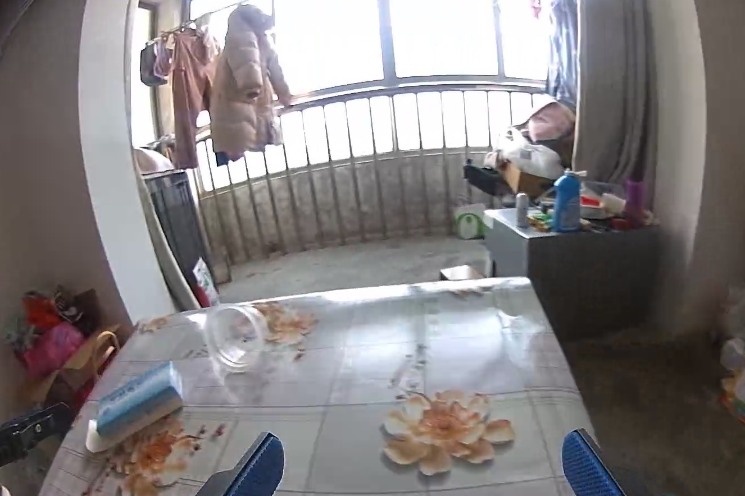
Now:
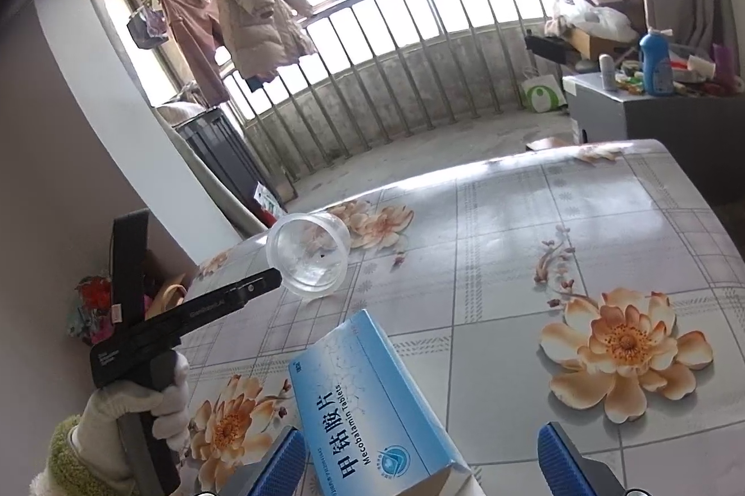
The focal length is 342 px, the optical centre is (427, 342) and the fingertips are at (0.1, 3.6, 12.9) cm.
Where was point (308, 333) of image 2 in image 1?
[224, 395]
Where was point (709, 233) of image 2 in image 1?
[542, 351]
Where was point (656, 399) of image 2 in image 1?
[460, 461]
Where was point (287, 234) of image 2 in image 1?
[221, 318]
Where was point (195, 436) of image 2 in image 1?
[122, 456]
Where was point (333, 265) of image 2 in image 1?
[251, 350]
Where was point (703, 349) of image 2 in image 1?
[506, 431]
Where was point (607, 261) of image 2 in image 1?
[448, 370]
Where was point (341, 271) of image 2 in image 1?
[256, 356]
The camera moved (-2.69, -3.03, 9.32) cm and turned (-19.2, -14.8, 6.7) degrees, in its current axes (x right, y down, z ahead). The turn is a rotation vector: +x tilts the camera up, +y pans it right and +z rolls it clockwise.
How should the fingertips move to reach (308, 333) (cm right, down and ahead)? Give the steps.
In image 1: (224, 395)
Lens distortion: too large to triangulate
Estimated depth ≈ 27.6 cm
Right of the camera ≈ -10.1 cm
Down from the camera ≈ -0.8 cm
Offset = (right, down, depth) - fingertips = (-10.1, -0.8, 27.6) - (0.1, 3.6, 12.9) = (-10.2, -4.4, 14.7) cm
Between the fingers? no
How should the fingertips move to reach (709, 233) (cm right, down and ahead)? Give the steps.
In image 1: (542, 351)
Lens distortion: too large to triangulate
Estimated depth ≈ 19.3 cm
Right of the camera ≈ 22.5 cm
Down from the camera ≈ -8.6 cm
Offset = (right, down, depth) - fingertips = (22.5, -8.6, 19.3) - (0.1, 3.6, 12.9) = (22.4, -12.2, 6.4) cm
Between the fingers? no
